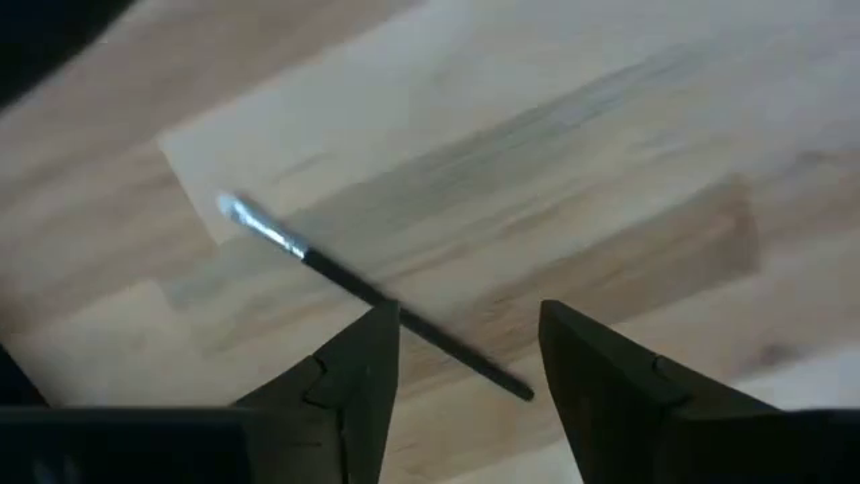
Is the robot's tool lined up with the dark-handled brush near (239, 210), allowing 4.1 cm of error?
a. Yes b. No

b

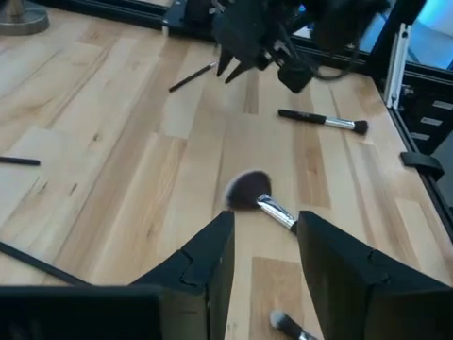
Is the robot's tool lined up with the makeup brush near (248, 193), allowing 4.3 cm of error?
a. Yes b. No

b

